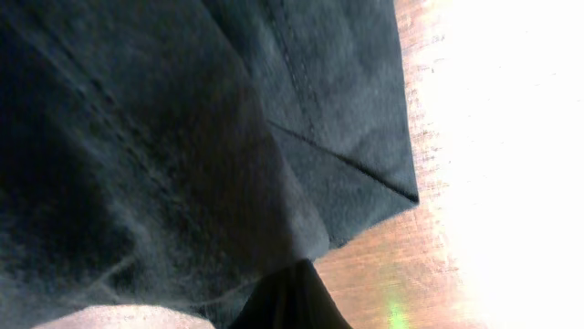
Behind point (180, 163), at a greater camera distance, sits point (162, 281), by 0.03 m.
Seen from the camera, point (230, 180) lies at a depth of 0.10 m.
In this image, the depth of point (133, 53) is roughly 0.08 m.
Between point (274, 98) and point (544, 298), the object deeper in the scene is point (544, 298).
